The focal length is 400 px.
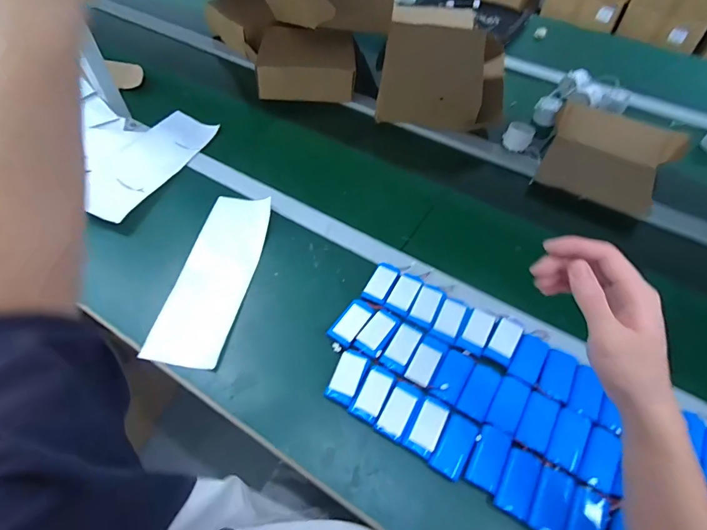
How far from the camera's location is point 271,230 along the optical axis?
0.66 metres

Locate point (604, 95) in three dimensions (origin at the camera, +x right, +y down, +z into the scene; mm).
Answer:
(531, -359, 853)

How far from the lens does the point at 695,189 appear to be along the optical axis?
0.72 meters

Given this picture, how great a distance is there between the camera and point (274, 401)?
1.718 ft

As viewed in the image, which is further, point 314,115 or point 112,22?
point 112,22

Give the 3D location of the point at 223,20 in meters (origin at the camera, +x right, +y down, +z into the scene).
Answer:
(-0.313, -0.587, 0.971)

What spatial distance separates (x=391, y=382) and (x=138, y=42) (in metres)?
1.05

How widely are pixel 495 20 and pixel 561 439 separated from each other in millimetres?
1071

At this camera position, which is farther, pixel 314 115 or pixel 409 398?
pixel 314 115

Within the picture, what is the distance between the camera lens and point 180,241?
733mm

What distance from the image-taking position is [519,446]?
46.8 cm

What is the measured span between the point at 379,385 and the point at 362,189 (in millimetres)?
379

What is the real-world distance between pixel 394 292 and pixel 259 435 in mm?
260

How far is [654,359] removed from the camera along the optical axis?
12.09 inches

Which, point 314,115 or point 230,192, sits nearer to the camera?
point 230,192

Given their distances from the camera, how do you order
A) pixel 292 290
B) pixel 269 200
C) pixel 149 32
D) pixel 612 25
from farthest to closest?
pixel 612 25 → pixel 149 32 → pixel 269 200 → pixel 292 290

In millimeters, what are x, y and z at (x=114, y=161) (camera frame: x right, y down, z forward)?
(-429, -185, 722)

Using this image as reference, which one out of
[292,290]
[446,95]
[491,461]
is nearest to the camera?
[491,461]

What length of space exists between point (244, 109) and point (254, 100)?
0.123ft

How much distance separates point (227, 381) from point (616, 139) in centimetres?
82.7

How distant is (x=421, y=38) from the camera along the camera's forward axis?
732mm

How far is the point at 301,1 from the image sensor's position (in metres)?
0.81

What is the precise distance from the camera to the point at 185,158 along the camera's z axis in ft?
2.53
